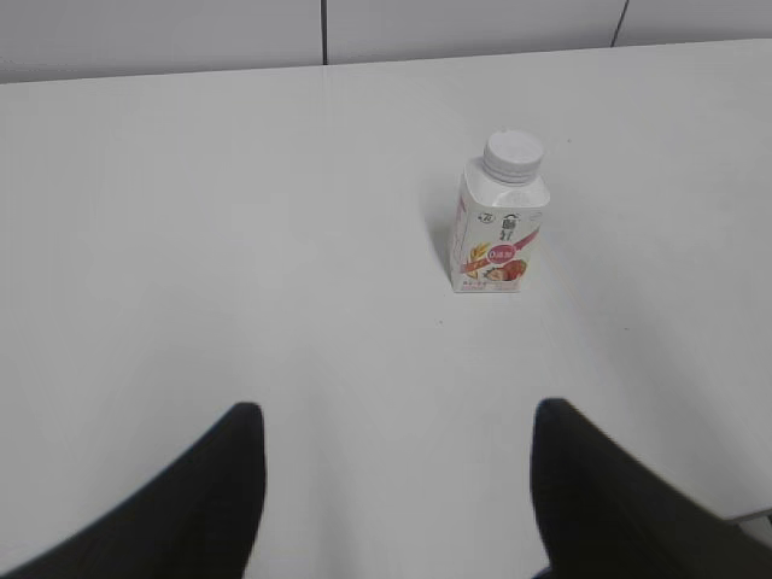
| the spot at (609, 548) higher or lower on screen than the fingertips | lower |
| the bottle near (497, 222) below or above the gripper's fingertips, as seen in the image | above |
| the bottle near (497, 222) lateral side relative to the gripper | right |
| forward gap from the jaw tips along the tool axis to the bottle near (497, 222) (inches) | 11 |
